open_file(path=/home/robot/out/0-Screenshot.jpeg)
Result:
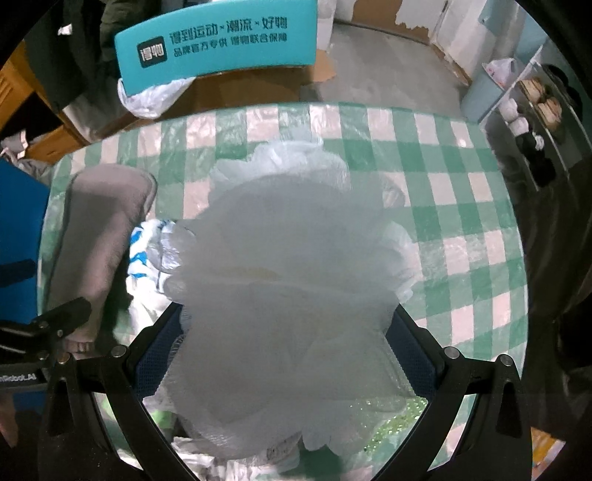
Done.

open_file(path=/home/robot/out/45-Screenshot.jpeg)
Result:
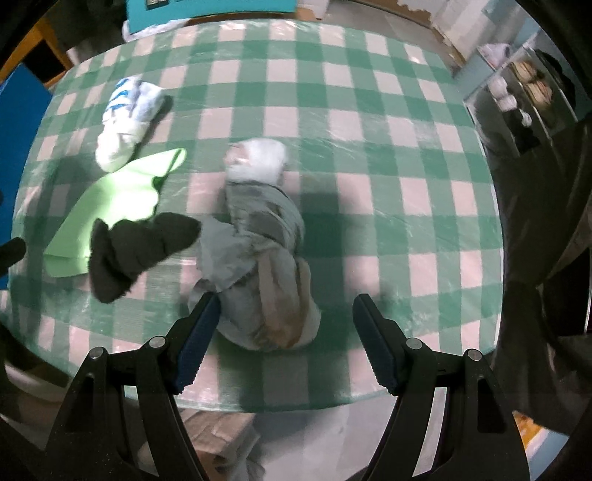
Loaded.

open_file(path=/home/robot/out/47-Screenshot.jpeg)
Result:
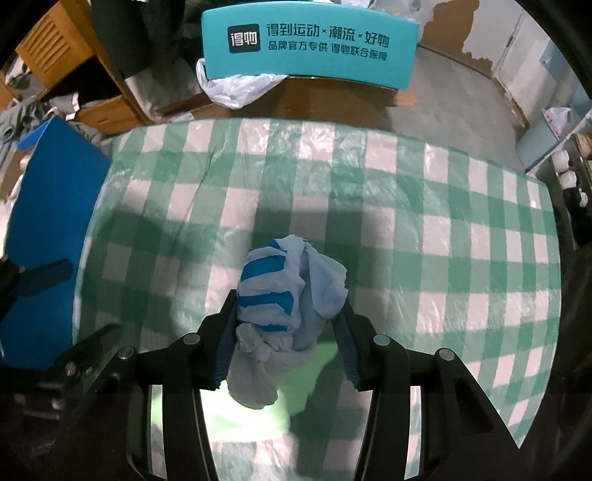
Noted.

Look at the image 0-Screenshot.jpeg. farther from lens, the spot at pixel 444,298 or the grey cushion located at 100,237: The spot at pixel 444,298.
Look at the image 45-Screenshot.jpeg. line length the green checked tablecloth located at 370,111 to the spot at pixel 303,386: 248 millimeters.
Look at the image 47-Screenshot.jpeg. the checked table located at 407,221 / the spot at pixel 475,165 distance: 116 millimeters.
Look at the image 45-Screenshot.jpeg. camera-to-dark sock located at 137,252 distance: 126 millimeters.
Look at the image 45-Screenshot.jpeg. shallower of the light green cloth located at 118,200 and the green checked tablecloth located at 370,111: The light green cloth.
